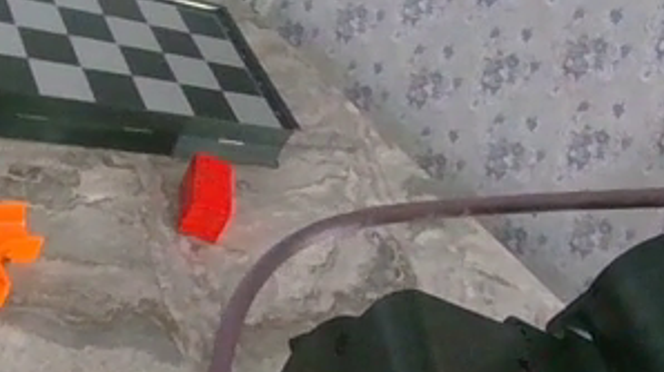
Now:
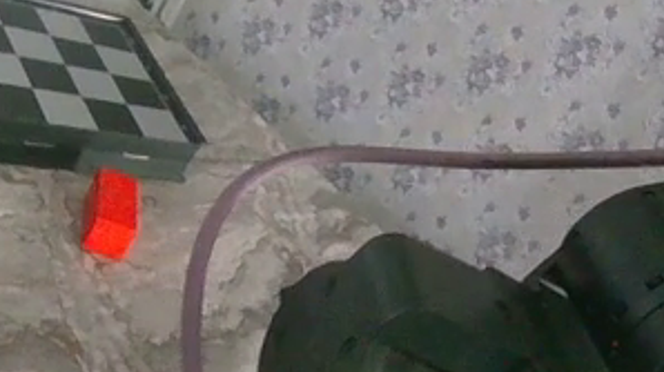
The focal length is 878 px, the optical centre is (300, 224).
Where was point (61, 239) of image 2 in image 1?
[158, 221]
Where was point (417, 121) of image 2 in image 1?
[511, 107]
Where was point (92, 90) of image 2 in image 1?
[189, 77]
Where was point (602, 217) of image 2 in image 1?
moved
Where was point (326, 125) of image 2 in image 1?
[419, 112]
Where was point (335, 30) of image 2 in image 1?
[428, 16]
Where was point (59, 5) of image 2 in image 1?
out of view
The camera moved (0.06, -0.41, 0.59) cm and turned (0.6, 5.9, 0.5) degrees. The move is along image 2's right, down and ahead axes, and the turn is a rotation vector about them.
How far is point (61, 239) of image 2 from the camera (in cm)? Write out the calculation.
In image 1: (158, 221)
Lens distortion: small
Corrected for the turn = (158, 221) rotated by (-0.6, -5.9, -0.5) degrees = (63, 232)
Shift in y = 232 - 239 = -7 px, too small to triangulate
Depth: about 59.0 cm
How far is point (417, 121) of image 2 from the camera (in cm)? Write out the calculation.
In image 1: (511, 107)
Lens distortion: small
Corrected for the turn = (511, 107) rotated by (-0.6, -5.9, -0.5) degrees = (416, 117)
Shift in y = 117 - 121 = -4 px, too small to triangulate
Depth: about 89.4 cm
